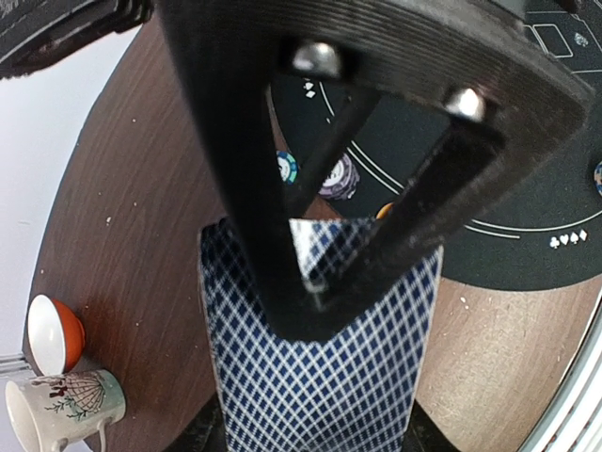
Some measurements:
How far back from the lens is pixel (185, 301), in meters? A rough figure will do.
About 0.31 m

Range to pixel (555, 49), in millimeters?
About 224 mm

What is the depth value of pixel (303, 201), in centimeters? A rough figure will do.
About 13 cm

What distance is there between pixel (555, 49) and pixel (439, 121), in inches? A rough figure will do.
About 7 in

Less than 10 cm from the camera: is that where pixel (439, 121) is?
No

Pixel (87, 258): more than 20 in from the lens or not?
No

